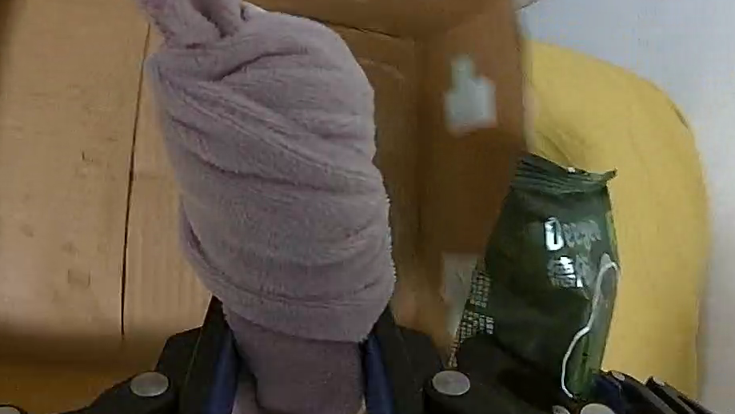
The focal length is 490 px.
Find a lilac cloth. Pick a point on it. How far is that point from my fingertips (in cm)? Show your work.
Where the fingertips would meet: at (294, 285), depth ≈ 13.1 cm
Lilac cloth: at (266, 103), depth ≈ 8.6 cm
Forward = object depth - fingertip depth = 8.6 - 13.1 = -4.5 cm
Right of the fingertips ≈ -0.5 cm
Down from the fingertips ≈ -4.4 cm
Distance = √(forward² + right² + down²) = √((-4.5)² + (-0.5)² + (-4.4)²) = 6.3 cm
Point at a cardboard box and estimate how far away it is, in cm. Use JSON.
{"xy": [17, 266], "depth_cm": 25.4}
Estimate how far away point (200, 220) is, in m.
0.093
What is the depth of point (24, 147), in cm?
26.3
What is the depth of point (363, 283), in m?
0.093
